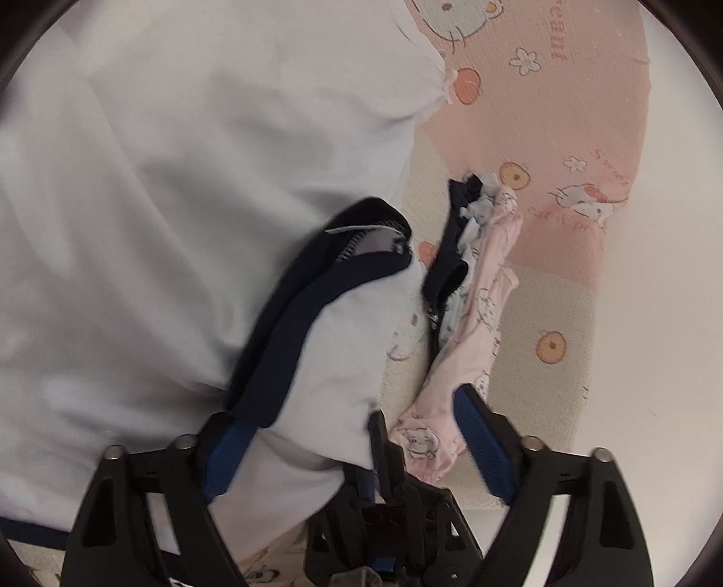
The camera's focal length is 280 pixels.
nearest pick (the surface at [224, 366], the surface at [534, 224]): surface at [224, 366]
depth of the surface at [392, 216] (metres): 0.124
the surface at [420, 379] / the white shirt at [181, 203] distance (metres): 0.248
